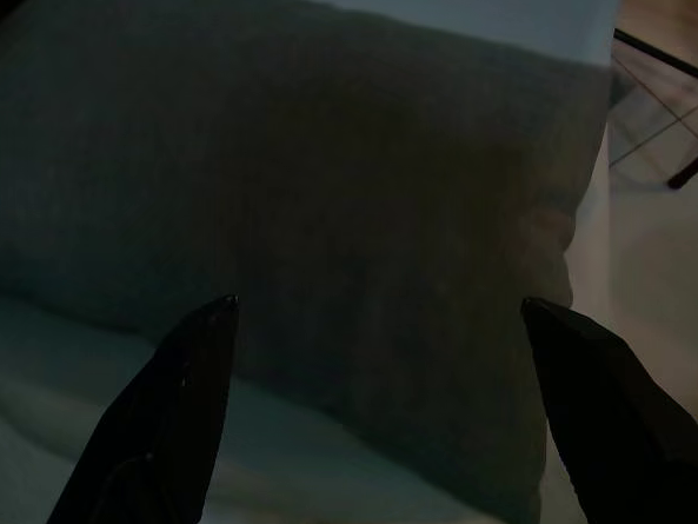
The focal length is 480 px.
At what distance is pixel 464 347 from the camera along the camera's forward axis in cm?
22.6

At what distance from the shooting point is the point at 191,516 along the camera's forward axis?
8.2cm

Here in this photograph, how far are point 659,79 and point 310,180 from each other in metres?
1.03

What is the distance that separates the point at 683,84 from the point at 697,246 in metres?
0.35

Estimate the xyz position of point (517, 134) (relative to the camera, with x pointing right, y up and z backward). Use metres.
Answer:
(0.098, 0.074, -0.275)

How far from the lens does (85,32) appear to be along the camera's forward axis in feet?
0.95

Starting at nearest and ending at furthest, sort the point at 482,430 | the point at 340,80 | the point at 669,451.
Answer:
the point at 669,451, the point at 482,430, the point at 340,80

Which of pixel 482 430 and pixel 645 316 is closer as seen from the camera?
pixel 482 430

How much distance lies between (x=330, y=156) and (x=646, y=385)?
0.20 m

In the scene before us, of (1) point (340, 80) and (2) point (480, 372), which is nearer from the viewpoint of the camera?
(2) point (480, 372)

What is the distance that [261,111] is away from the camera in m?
0.27

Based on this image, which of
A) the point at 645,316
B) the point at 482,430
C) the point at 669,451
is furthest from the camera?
the point at 645,316

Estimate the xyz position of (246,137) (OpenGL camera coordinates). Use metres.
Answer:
(-0.056, 0.068, -0.255)

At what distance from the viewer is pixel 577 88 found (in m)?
0.30

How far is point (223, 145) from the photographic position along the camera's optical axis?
0.827 ft

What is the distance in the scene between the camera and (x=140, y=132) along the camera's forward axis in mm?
252

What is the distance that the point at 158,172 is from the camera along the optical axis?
0.799 ft

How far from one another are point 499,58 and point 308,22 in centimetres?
12.5

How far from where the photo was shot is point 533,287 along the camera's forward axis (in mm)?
239

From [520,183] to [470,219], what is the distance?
0.134ft

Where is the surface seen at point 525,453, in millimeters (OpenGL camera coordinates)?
(82, -89, -223)

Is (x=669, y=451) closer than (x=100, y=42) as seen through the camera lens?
Yes

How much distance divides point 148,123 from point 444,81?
174 mm
